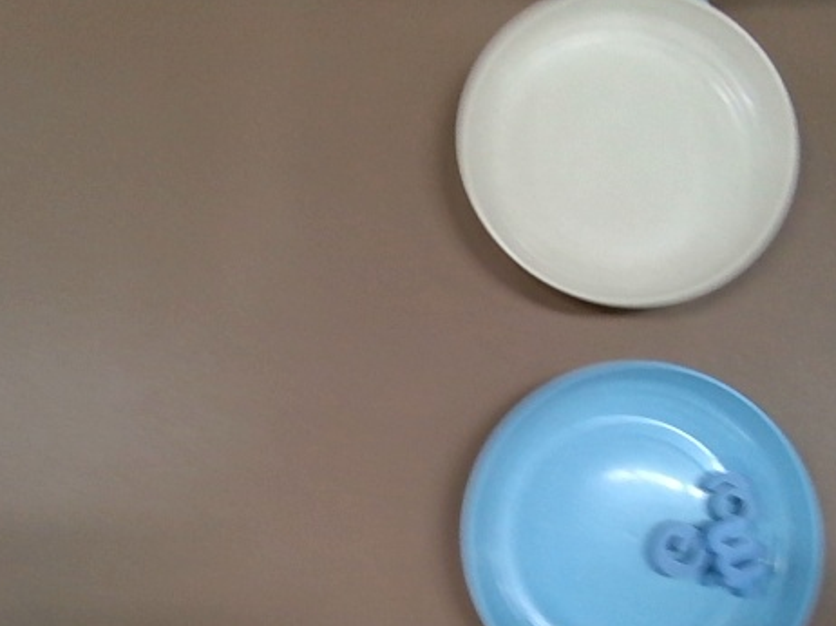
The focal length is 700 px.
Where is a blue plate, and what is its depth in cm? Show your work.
Pixel: (599, 458)
Edges: (465, 497), (820, 577)
Size in the image = √((820 − 465)² + (577 − 497)²) = 364 px
True size ≈ 19.9 cm
Distance = focal length × true size / size in the image = 700 × 19.9 / 364 = 38.3 cm
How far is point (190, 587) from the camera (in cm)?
41.1
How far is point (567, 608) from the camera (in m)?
0.40
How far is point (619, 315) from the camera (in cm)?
42.3
